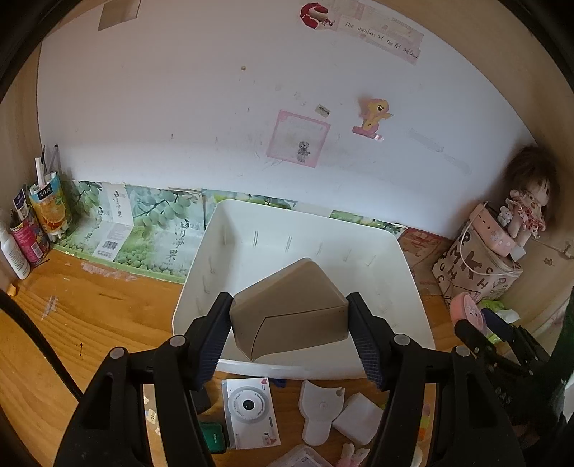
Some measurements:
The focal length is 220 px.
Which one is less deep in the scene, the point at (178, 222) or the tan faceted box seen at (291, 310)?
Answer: The tan faceted box seen at (291, 310).
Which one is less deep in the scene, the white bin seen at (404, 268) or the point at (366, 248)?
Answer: The white bin seen at (404, 268).
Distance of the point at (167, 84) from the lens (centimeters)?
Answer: 20.9 cm.
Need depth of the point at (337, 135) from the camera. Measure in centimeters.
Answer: 27.6 cm.
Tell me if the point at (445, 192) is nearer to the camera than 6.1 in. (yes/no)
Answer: No.
